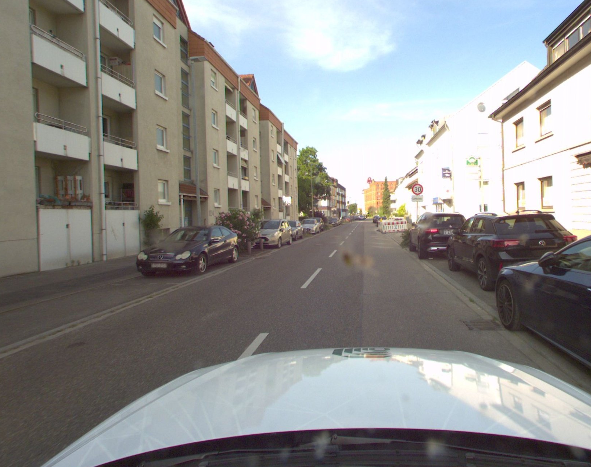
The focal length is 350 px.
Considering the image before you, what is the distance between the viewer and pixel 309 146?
3129 inches

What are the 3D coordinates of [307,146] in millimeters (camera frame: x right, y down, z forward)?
(3324, -19423, 79185)

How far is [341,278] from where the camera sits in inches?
338

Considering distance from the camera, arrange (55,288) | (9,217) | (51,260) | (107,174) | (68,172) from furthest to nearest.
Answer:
1. (107,174)
2. (68,172)
3. (51,260)
4. (9,217)
5. (55,288)

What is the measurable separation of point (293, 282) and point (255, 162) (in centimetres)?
2756

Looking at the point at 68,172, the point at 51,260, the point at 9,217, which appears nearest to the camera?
the point at 9,217

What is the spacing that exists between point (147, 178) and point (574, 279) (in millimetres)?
18311

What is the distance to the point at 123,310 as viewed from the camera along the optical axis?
7.23 metres

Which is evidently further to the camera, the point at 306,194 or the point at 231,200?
the point at 306,194

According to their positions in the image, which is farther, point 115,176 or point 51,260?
point 115,176

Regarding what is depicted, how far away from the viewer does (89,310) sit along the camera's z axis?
23.8 feet

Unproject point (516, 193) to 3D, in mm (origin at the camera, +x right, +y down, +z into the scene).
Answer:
(11721, -2079, 16799)

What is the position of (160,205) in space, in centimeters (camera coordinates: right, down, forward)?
(-657, -146, 1931)

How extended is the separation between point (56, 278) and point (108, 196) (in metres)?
7.09

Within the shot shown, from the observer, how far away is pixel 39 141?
41.9 feet

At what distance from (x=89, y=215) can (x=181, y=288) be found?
790cm

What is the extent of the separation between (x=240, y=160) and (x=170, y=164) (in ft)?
35.2

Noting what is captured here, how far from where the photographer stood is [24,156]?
484 inches

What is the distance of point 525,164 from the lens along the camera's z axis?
15.4m

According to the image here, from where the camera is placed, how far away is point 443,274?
8.34m

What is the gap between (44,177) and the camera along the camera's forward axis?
14.5 meters

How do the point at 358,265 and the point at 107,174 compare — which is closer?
the point at 358,265

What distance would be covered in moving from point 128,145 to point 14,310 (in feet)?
39.6
